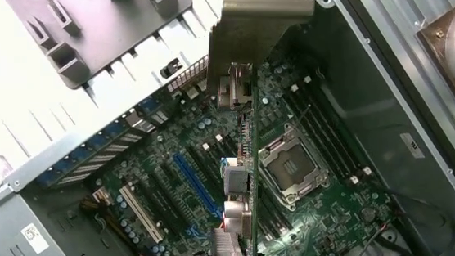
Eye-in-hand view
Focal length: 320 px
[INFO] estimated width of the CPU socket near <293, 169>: 0.08 m.
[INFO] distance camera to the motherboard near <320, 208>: 0.44 m.
